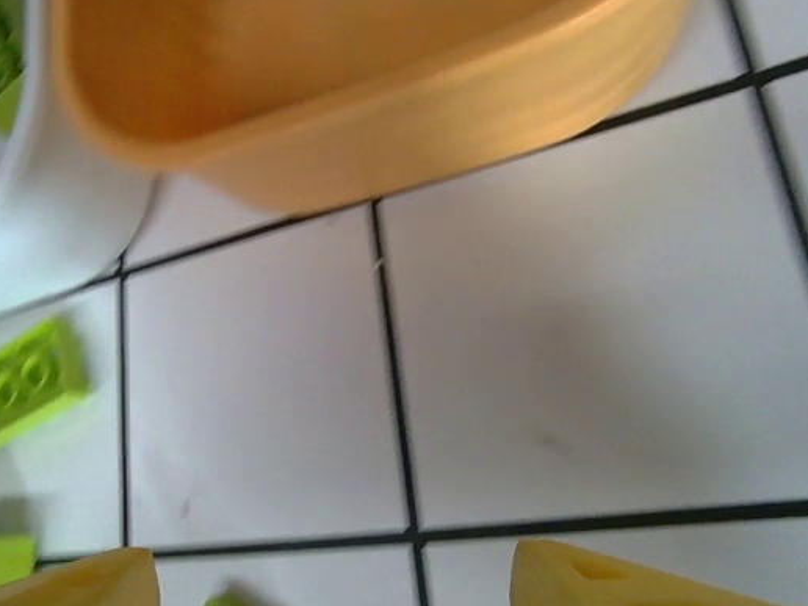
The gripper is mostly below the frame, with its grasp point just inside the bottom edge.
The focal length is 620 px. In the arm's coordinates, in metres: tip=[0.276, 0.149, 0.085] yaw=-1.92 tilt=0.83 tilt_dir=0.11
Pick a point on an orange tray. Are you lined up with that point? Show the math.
Orange tray: at (459, 96)
Where the gripper would land, going straight down: (459, 550)
Gap right in the image ≈ 0.021 m
Gap up in the image ≈ 0.091 m
Image right, in the arm's axes = (cos(yaw), sin(yaw)) = (cos(-1.92), sin(-1.92)) = (-0.342, -0.940)
Image up, in the arm's axes = (-sin(yaw), cos(yaw)) = (0.940, -0.342)
Move = gap right * image right + gap up * image up = 0.021 * (-0.342, -0.940) + 0.091 * (0.940, -0.342) = (0.078, -0.051) m
Goal = tip + move = (0.276, 0.149) + (0.078, -0.051) = (0.354, 0.098) m
Length of the move = sqrt(0.078^2 + (-0.051)^2) = 0.093 m
Lined up (within 0.02 m)? 0.093 >= 0.02, so no
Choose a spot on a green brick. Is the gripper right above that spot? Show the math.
Green brick: at (33, 378)
Where the gripper would land, going straight down: (459, 550)
Gap right in the image ≈ -0.149 m
Gap up in the image ≈ 0.059 m
Image right, in the arm's axes = (cos(yaw), sin(yaw)) = (cos(-1.92), sin(-1.92)) = (-0.342, -0.940)
Image up, in the arm's axes = (-sin(yaw), cos(yaw)) = (0.940, -0.342)
Move = gap right * image right + gap up * image up = -0.149 * (-0.342, -0.940) + 0.059 * (0.940, -0.342) = (0.106, 0.120) m
Goal = tip + move = (0.276, 0.149) + (0.106, 0.120) = (0.382, 0.269) m
Length of the move = sqrt(0.106^2 + 0.120^2) = 0.160 m
Lined up (within 0.02 m)? 0.160 >= 0.02, so no
